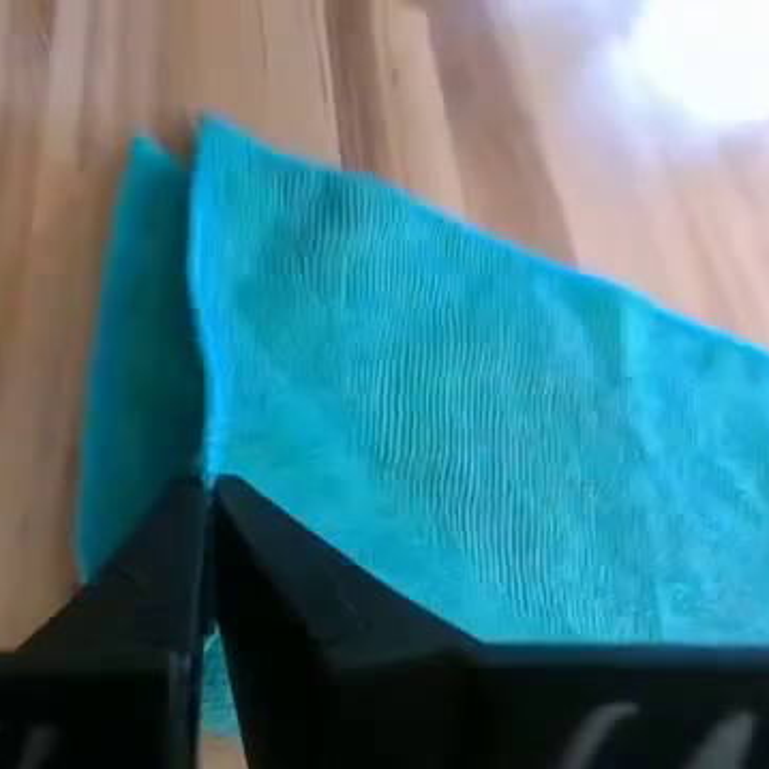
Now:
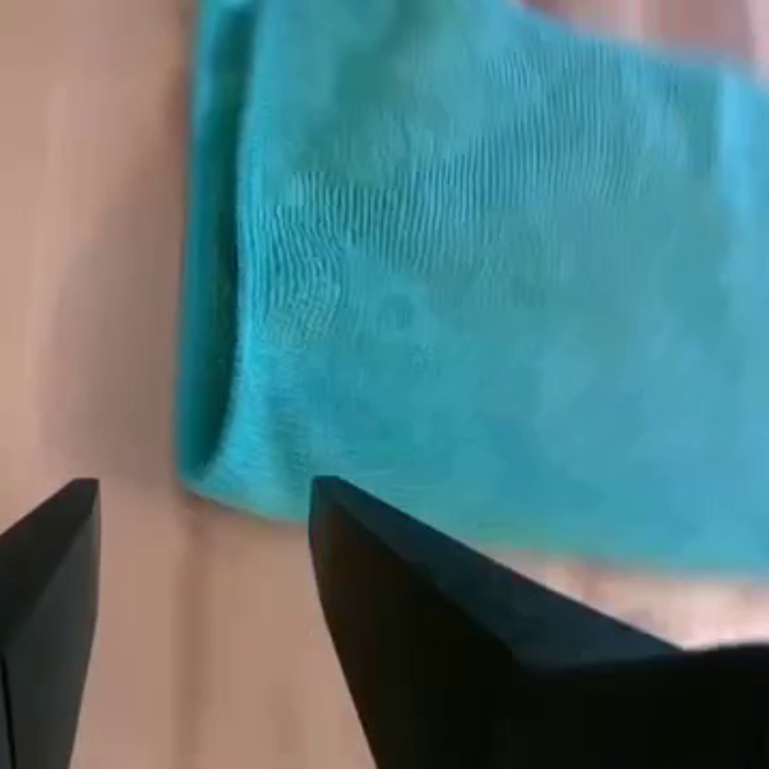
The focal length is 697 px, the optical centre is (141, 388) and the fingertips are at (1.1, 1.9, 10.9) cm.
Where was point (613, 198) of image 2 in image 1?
[524, 400]
